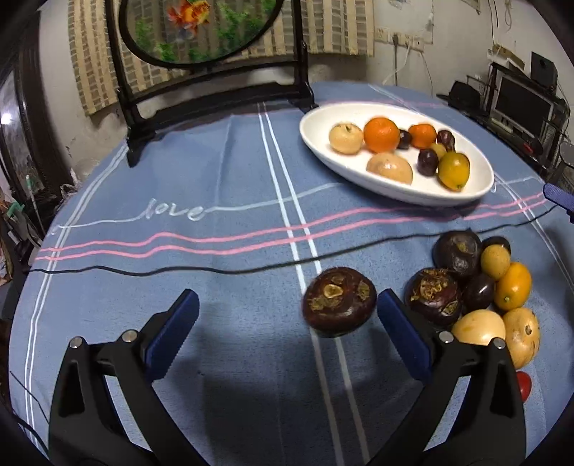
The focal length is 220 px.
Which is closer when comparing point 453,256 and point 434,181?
point 453,256

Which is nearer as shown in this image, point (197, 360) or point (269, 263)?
point (197, 360)

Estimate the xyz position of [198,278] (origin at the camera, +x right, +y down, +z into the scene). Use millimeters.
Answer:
(-63, 37, 146)

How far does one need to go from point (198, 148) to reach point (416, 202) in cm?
29.1

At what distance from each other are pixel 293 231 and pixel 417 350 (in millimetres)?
127

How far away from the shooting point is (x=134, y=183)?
0.819 feet

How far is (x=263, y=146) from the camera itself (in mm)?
281

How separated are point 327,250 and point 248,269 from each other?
5.8cm

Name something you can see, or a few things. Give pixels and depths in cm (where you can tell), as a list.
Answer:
- thin black cable (186, 268)
- black-framed goldfish screen (201, 32)
- blue cloth (215, 186): 22.2 cm

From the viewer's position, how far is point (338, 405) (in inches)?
3.39

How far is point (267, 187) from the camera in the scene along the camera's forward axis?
217 mm

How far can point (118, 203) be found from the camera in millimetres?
219

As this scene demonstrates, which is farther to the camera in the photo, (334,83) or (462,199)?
(334,83)

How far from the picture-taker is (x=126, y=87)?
0.27m

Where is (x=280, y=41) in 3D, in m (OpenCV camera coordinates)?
(-0.026, -0.782, 0.680)

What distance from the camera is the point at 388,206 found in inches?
7.35

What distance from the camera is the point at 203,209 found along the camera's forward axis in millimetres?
199

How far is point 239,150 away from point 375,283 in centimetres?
23.1
